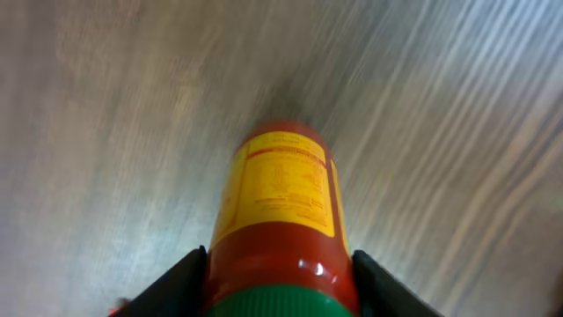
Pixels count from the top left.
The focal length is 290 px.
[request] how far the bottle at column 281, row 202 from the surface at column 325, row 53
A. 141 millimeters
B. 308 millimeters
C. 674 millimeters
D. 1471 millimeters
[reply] A.
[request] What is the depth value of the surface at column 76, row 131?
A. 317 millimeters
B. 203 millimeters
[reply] B.
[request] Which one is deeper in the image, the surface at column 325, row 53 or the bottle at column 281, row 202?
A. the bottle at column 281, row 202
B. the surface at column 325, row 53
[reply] B.
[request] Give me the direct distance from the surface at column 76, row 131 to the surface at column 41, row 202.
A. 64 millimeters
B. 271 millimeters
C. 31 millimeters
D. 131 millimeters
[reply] A.
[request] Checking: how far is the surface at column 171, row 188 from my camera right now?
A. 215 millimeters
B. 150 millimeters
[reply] A.
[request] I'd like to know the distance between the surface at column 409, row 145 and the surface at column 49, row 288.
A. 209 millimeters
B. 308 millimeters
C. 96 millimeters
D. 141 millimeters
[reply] B.
